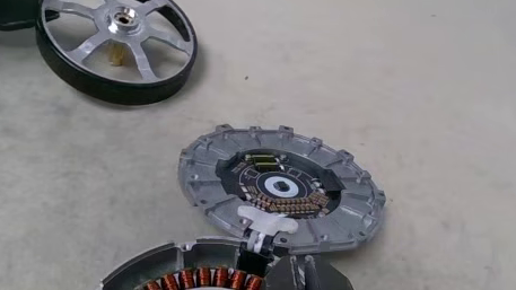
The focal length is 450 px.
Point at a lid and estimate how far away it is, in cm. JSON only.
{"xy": [291, 194], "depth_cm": 15.8}
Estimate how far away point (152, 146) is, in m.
0.176
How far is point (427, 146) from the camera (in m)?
0.202
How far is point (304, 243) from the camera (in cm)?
12.5
